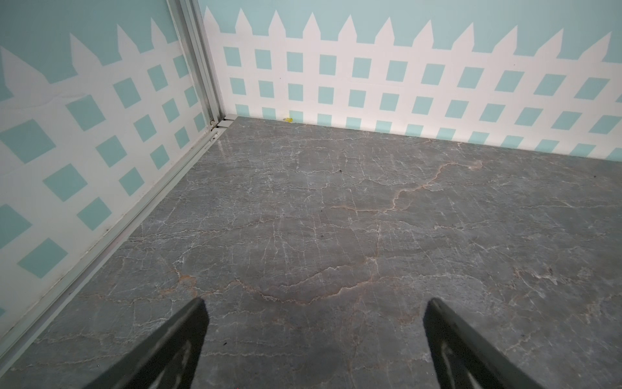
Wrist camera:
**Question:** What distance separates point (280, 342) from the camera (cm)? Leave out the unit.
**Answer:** 17.2

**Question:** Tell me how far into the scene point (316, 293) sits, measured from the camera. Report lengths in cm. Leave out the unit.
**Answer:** 19.9

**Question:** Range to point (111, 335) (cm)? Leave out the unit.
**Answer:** 17.3

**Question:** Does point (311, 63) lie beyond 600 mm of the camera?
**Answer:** no

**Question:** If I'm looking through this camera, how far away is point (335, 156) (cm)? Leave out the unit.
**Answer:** 34.8

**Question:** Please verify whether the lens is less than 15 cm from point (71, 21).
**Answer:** no

